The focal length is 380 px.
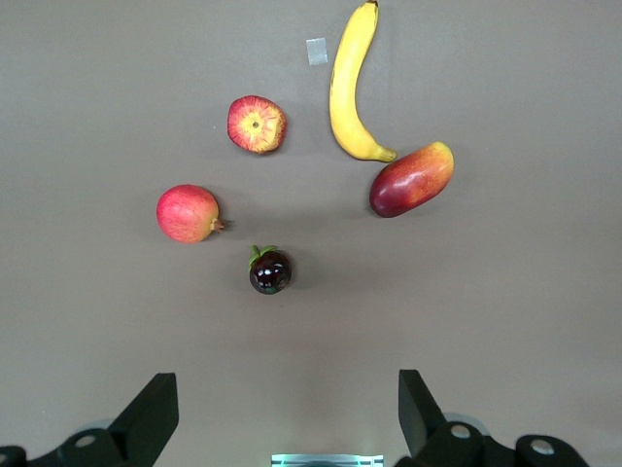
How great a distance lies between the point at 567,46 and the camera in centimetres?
46.6

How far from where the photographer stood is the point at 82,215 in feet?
1.784

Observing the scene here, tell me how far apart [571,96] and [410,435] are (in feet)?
1.723

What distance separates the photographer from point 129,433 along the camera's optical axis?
11.4 cm

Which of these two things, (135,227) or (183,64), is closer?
(183,64)

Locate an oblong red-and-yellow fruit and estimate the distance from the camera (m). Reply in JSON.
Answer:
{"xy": [411, 180], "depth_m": 0.464}

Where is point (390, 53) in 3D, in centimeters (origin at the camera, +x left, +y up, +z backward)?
(-9.6, 23.2, -47.4)

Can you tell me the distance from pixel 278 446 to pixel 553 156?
2.058ft

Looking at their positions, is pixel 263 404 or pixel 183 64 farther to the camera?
pixel 263 404

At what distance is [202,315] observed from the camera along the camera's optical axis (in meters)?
0.584

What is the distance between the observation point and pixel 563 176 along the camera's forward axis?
510 mm

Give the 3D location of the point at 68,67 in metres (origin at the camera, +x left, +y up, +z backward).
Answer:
(0.321, 0.222, -0.488)

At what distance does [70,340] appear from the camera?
603mm

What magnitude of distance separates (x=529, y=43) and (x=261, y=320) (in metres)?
0.523

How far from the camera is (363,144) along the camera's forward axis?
0.478m

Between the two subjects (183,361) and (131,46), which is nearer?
(131,46)

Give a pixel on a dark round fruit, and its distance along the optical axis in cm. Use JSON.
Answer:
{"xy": [269, 271], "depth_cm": 50.4}

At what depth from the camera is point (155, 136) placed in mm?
510

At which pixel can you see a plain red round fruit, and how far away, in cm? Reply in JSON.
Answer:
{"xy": [188, 213], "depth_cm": 46.9}

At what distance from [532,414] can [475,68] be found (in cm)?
55.2

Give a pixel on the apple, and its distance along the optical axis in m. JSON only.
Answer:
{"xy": [257, 124], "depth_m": 0.443}
